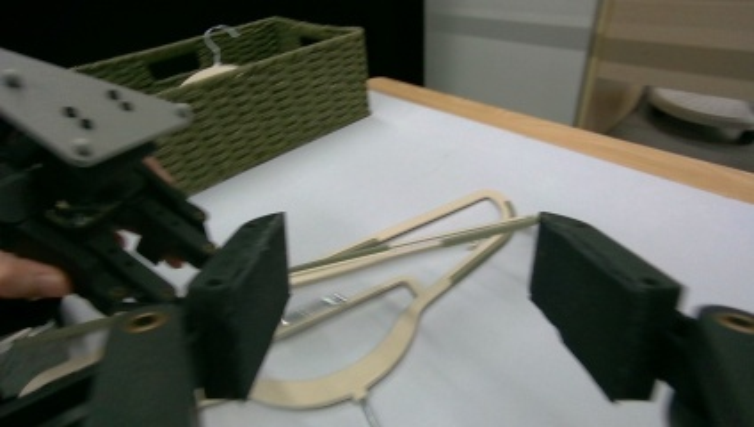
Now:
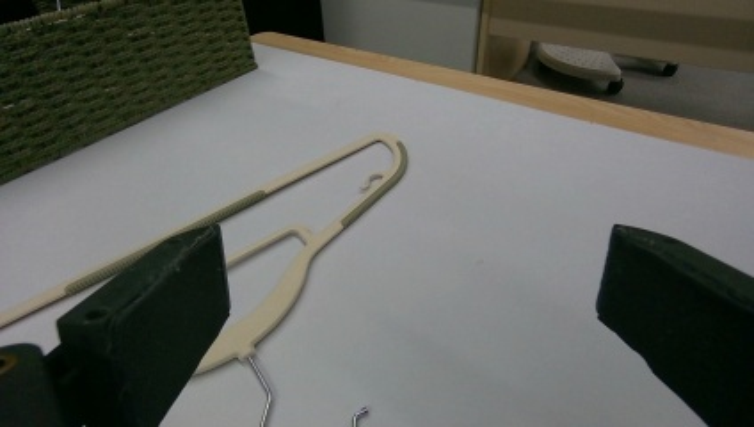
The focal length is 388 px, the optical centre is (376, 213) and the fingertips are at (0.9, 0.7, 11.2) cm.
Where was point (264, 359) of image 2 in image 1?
[375, 403]
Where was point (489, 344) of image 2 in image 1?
out of view
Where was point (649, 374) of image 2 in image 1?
out of view
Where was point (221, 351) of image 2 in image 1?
[339, 389]
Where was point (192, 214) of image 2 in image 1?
[313, 254]
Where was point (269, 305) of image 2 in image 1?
[382, 352]
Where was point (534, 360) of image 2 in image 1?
out of view
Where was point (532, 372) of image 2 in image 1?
out of view
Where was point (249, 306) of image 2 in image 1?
[364, 350]
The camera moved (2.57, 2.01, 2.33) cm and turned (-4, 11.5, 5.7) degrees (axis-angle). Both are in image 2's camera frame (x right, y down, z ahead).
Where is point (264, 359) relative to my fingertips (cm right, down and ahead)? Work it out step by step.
Match in image 1: (375, 403)
Lens distortion: small
Without the rotation = (375, 403) rotated by (4, -11.5, -5.7) degrees = (315, 376)
Parallax in x = 315 − 264 = 51 px
Pixels from centre = 315 − 376 = -61 px
Depth = (focal length × move right − pixels from centre × move ahead) ÷ parallax = (388 × 2.57 − (-61) × 2.33) ÷ 51 = (997.16 − (-142.13)) ÷ 51 = 1139.29 ÷ 51 = 22.3 cm
Right of the camera = (x − centre x) × depth ÷ focal length = (264 − 376) × 22.3 ÷ 388 = -6.4 cm
Down from the camera = (y − centre y) × depth ÷ focal length = (359 − 213) × 22.3 ÷ 388 = 8.4 cm
Offset = (right, down, depth) − fingertips = (-6.4, 8.4, 22.3) − (0.9, 0.7, 11.2) = (-7.3, 7.7, 11.1) cm
Between the fingers? no
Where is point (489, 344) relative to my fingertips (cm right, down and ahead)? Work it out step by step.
Match in image 1: out of view, so can't triangulate
Estimated depth ≈ 21.3 cm
Right of the camera = (x − centre x) × depth ÷ focal length = (489 − 376) × 21.3 ÷ 388 = 6.2 cm
Down from the camera = (y − centre y) × depth ÷ focal length = (344 − 213) × 21.3 ÷ 388 = 7.2 cm
Offset = (right, down, depth) − fingertips = (6.2, 7.2, 21.3) − (0.9, 0.7, 11.2) = (5.3, 6.5, 10.1) cm
Between the fingers? no
